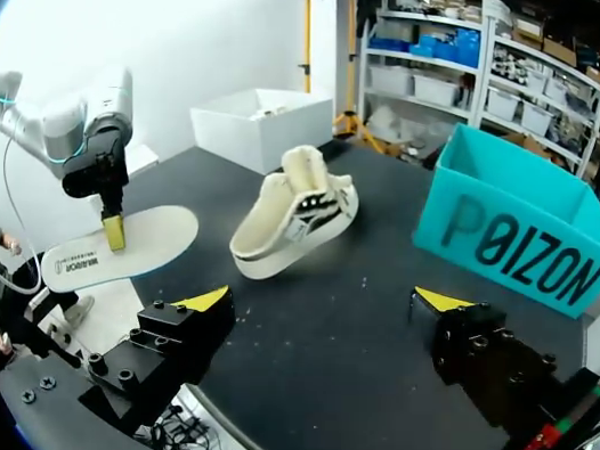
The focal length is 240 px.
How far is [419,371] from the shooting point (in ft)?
0.747

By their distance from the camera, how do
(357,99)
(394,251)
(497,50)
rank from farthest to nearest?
(357,99)
(497,50)
(394,251)

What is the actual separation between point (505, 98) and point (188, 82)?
7.886 feet

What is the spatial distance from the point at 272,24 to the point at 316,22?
1.657 ft

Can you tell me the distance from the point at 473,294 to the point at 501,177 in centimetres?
32.8

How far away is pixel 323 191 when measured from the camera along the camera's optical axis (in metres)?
0.364

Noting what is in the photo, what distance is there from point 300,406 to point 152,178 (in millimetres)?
695

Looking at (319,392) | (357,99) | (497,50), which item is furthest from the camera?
(357,99)

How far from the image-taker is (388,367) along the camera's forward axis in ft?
0.788

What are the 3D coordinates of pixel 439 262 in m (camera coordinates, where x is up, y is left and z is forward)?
(-0.066, -0.227, 0.347)

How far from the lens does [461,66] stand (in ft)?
4.424

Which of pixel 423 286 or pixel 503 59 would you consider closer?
pixel 423 286

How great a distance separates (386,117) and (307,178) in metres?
2.353

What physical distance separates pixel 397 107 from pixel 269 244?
96.16 inches

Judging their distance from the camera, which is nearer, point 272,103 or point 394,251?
point 394,251

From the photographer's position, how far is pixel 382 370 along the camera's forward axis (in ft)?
0.781

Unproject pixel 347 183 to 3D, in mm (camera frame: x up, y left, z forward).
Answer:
(71, -81, 409)

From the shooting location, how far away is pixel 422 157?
152.9cm

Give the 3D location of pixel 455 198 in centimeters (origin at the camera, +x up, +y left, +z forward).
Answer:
(3.4, -21.7, 28.7)

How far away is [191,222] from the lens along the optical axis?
30.1 cm

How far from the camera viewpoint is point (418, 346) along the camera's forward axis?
0.253 metres

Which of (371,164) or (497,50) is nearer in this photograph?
(371,164)

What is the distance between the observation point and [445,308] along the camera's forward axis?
0.078 m
